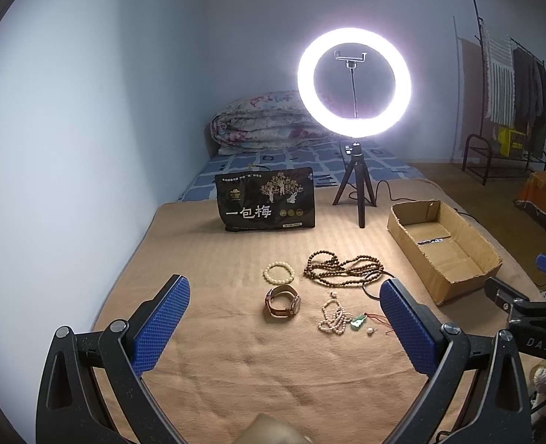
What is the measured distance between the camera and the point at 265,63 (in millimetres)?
1348

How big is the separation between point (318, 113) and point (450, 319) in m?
0.492

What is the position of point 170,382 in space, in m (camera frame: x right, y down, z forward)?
(-0.156, 0.239, 0.254)

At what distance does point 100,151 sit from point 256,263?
1.507 ft

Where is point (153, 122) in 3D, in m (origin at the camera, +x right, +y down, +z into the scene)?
(-0.415, -0.336, 0.658)

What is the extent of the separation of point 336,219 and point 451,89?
2.030m

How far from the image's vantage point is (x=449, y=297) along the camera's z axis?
0.933 feet

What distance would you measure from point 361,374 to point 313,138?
121.0cm

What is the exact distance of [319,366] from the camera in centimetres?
26.7

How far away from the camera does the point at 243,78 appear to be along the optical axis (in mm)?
1406

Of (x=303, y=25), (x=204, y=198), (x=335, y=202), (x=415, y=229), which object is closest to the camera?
(x=415, y=229)

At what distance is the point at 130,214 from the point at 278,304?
0.463 m

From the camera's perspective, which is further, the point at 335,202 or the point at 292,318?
the point at 335,202

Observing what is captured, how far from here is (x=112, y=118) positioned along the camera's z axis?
440 mm

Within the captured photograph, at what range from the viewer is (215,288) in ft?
1.368

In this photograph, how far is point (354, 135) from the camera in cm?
47.6

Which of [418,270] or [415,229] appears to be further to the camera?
[415,229]

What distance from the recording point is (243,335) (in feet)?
1.070

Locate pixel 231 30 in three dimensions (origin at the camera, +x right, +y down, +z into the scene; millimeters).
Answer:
(-319, -1363, 1191)

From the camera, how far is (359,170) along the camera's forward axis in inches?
20.34

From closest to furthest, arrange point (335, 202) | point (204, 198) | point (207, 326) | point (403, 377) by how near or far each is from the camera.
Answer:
point (403, 377) → point (207, 326) → point (335, 202) → point (204, 198)

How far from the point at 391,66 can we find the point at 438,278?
1.432 ft

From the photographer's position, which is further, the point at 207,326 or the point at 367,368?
the point at 207,326
